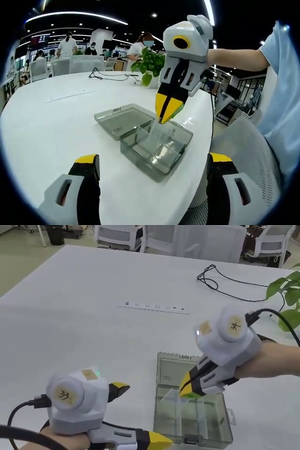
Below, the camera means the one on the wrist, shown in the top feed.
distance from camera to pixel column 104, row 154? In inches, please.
That's 7.1 inches.

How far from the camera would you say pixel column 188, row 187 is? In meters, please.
Roughly 0.154 meters.

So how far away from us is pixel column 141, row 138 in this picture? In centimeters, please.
Around 23.1 centimeters.

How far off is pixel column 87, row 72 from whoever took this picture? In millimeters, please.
Close to 816 millimeters.

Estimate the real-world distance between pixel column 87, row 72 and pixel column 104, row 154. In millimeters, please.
They're about 1004 millimeters apart.

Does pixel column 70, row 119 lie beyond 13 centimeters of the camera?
Yes.

